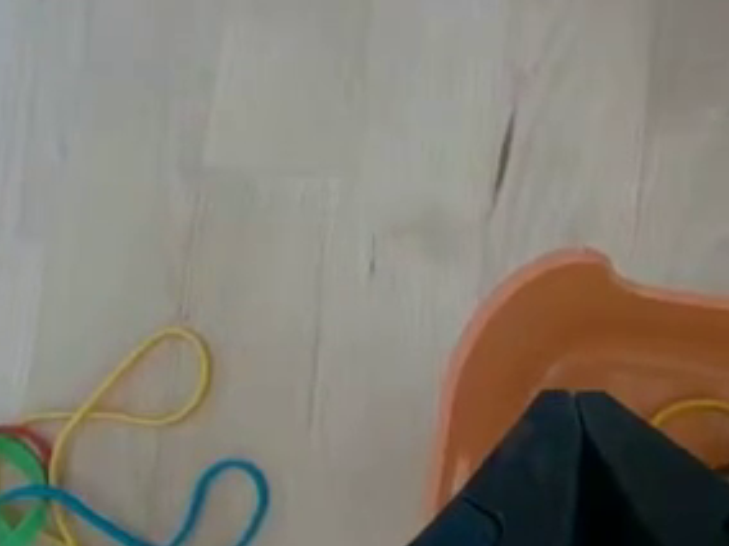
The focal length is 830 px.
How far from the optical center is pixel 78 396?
0.277 metres

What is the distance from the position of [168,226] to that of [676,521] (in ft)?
0.766

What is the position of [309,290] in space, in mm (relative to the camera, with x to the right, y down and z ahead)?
(-16, 6, 267)

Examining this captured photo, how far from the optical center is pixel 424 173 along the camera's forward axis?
265 millimetres

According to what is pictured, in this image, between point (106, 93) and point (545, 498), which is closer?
point (545, 498)

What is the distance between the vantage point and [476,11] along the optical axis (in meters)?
0.269

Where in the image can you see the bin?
(527, 339)

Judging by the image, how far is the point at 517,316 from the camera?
18.7 centimetres

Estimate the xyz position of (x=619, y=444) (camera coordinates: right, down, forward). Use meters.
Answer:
(0.027, 0.018, 0.084)

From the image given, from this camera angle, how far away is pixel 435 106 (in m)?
0.267

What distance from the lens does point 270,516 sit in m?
0.259

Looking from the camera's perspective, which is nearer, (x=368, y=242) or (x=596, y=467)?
(x=596, y=467)

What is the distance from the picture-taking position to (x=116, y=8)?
294 mm

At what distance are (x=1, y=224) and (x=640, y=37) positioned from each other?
21.8cm

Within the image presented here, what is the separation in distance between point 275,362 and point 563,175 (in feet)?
0.353

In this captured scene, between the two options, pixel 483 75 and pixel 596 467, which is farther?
pixel 483 75

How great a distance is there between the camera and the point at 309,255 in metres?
0.269

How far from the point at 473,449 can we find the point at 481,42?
0.448 feet
